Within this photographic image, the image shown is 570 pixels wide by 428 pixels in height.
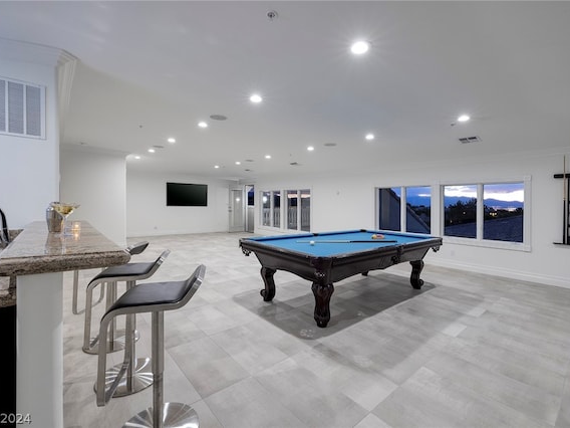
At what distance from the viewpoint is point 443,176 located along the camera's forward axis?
19.9 ft

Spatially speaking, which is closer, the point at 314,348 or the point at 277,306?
the point at 314,348

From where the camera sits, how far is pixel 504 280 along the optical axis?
4805mm

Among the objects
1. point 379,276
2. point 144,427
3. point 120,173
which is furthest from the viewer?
point 120,173

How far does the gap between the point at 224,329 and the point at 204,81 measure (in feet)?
8.05

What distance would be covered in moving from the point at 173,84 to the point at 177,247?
5841mm

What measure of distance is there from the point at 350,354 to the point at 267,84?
8.51 feet

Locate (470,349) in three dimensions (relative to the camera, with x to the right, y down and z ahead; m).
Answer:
(1.67, 1.22, 2.46)

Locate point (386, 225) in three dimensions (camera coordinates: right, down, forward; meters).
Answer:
(2.82, 0.32, 7.59)

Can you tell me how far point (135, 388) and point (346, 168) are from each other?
23.0 feet

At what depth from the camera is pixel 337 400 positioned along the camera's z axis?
71.3 inches

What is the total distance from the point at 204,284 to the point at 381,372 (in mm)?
2933

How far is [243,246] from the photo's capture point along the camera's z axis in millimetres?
3687

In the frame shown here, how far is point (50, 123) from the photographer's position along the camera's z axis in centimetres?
242

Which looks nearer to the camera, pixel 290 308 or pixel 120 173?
pixel 290 308

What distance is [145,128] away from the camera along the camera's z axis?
174 inches

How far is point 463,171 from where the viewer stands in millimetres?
5745

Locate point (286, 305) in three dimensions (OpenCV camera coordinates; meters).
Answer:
(0.02, 1.16, 3.48)

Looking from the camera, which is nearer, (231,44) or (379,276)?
(231,44)

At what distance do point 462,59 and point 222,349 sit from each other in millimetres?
3085

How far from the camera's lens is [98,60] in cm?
236

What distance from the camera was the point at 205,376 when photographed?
2076mm

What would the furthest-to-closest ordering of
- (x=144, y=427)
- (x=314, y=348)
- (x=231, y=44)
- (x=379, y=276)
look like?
(x=379, y=276), (x=314, y=348), (x=231, y=44), (x=144, y=427)
